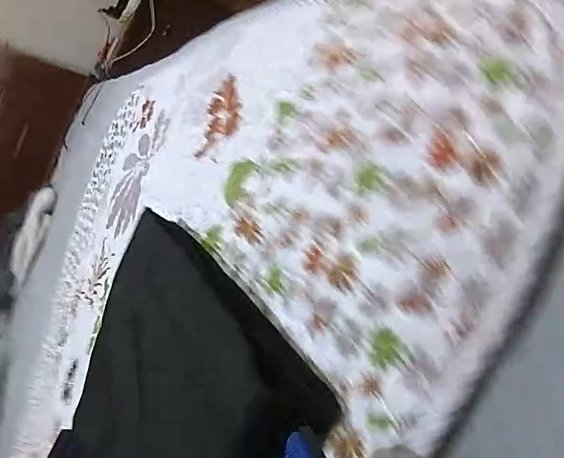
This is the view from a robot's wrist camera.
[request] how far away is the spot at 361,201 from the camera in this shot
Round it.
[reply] The distance from the camera to the spot at 361,201 comes out to 0.20 m.
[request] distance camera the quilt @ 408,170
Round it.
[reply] From the viewpoint of this photo, the quilt @ 408,170 is 0.19 m away.
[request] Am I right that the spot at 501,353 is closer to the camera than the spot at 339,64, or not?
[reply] Yes.
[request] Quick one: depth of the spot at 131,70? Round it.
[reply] Relative to the camera, the spot at 131,70 sits at a depth of 1.67 m.
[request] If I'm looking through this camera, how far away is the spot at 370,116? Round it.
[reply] Seen from the camera, the spot at 370,116 lies at a depth of 0.21 m.
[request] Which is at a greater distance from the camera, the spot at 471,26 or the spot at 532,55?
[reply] Between the spot at 471,26 and the spot at 532,55, the more distant from the lens is the spot at 471,26.
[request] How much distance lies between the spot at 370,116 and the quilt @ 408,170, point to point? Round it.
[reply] The direct distance between the spot at 370,116 and the quilt @ 408,170 works out to 0.04 m.
